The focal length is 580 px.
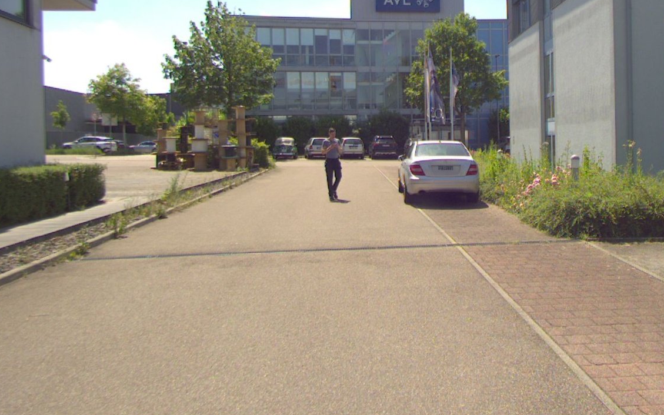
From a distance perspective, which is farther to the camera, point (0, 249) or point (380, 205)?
point (380, 205)

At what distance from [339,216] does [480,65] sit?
32369 millimetres

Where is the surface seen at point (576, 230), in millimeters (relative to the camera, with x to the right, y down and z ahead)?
(3713, 360, 8568)

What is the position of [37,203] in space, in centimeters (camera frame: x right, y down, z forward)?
(-499, -11, 1084)

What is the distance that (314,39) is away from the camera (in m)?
49.4

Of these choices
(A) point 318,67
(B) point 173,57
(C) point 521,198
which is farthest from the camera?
(A) point 318,67

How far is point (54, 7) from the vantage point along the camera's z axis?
15.9m

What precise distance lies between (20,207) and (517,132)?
74.6ft

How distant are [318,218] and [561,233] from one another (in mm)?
4632

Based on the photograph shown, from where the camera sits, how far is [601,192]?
861 centimetres

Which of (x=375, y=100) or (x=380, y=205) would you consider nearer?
(x=380, y=205)

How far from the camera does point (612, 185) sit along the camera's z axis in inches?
369

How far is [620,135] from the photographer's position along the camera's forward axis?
15.8m

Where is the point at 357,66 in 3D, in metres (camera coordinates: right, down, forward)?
(2.26, -11.71, 49.80)

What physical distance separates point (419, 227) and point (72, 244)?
16.9 ft

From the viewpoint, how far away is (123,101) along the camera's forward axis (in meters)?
48.8

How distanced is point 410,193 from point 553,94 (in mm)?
11932

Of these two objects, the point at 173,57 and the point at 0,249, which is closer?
the point at 0,249

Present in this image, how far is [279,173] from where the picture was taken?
25887mm

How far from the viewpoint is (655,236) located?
8.15m

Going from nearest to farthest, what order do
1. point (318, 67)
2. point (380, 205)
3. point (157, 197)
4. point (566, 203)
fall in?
point (566, 203), point (380, 205), point (157, 197), point (318, 67)

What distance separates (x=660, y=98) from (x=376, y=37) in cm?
3817

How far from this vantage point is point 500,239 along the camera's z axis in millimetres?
8449
